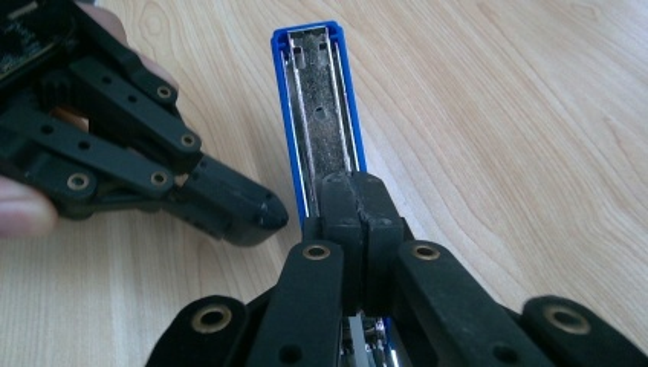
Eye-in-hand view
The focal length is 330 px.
In this image, which is closer: the spot at pixel (618,87) or the spot at pixel (534,263)? The spot at pixel (534,263) is nearer.
At what distance from the camera does the spot at pixel (26,72) appear (cm)? The spot at pixel (26,72) sits about 10.0 cm away.
Estimate the camera's range to the spot at pixel (593,29). Report lengths in cm. Close to 21.7 cm.
Based on this photo, what's the distance between the spot at pixel (26,72) and the spot at pixel (410,146) (cm)? Straight line: 16.0 cm.
Estimate the real-world distance between the spot at pixel (370,45) and the spot at pixel (505,104). Report lengths in cm. Straight line: 9.3 cm.
The spot at pixel (370,45): less than 10 cm from camera? (Y/N) N.
